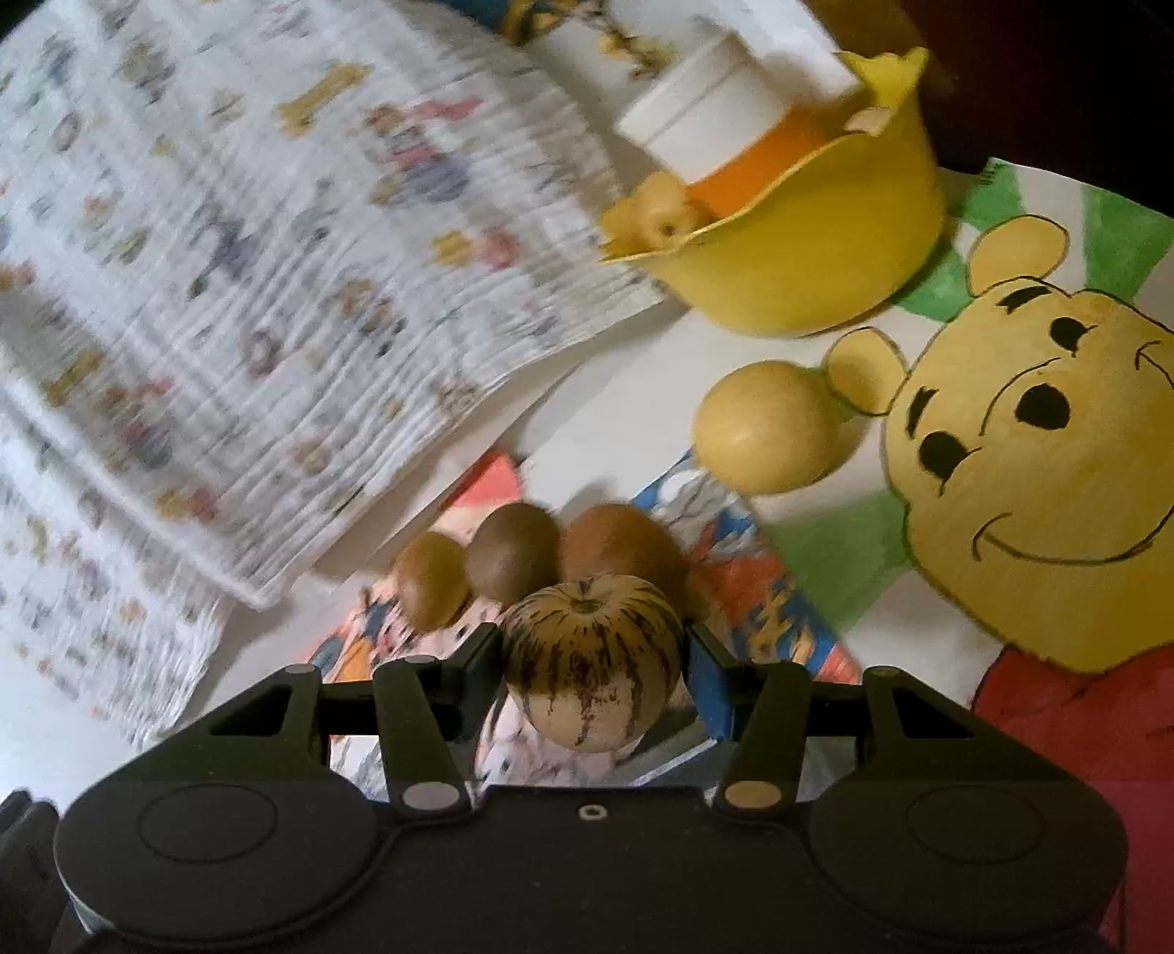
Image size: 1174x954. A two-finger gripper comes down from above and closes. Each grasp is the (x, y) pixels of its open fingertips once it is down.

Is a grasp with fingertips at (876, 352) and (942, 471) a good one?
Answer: No

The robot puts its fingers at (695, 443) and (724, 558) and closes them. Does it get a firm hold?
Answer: No

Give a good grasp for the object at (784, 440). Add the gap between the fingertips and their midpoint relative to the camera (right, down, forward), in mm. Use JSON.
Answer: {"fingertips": [[729, 503], [830, 385]], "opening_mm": 68, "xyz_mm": [77, -26, 215]}

